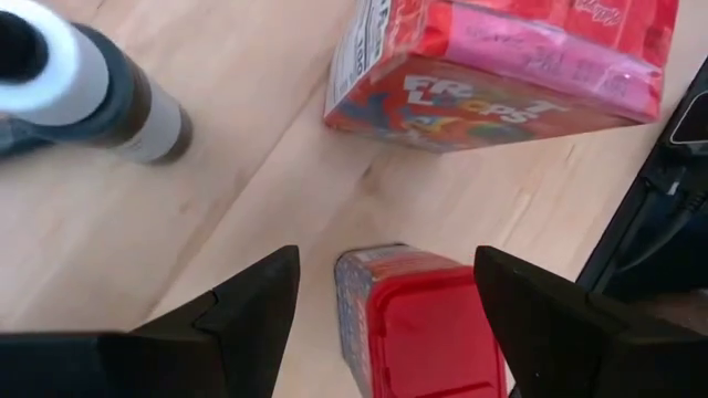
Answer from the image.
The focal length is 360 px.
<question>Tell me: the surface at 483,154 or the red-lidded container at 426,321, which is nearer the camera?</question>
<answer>Closer: the red-lidded container at 426,321</answer>
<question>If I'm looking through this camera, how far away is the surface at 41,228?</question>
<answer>It's 16.6 centimeters away.</answer>
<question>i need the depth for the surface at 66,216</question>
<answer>About 16.8 centimeters from the camera.</answer>
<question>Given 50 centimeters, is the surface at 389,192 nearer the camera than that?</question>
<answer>yes</answer>
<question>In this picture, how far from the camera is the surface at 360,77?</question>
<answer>I'd say 10.8 centimeters.</answer>
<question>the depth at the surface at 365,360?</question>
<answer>Roughly 13.0 centimeters.</answer>
